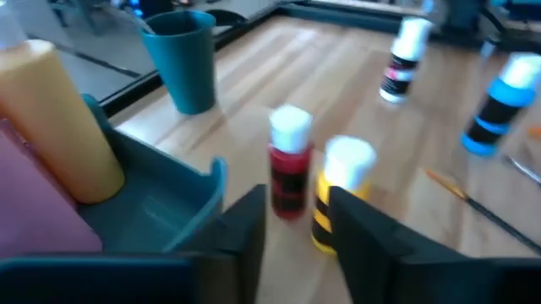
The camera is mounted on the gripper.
how far forward must the claw go to be level with the small red bottle at pixel x=289, y=172
1) 0.085 m
2) 0.120 m
1
how far forward must the claw go to be level with the small yellow bottle at pixel x=346, y=163
1) 0.188 m
2) 0.047 m
3) 0.094 m
2
Tell me which way, left or right, the TCP should go for the small yellow bottle at pixel x=346, y=163.
1) right
2) left
1
